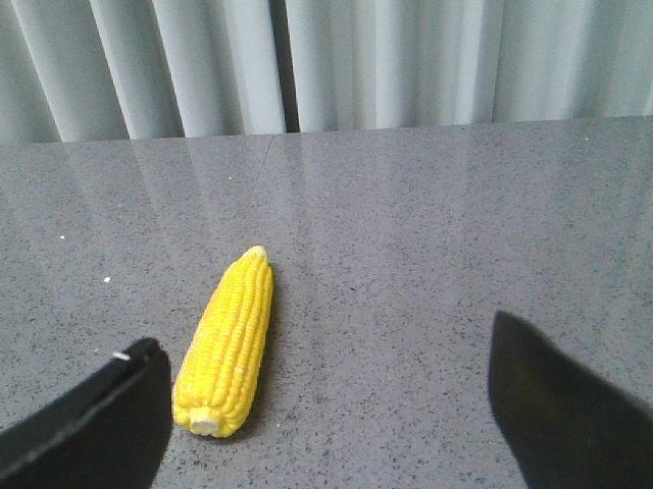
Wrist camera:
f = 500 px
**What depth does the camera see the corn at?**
It's about 30.4 cm away.

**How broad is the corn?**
Around 4.7 cm, I'd say.

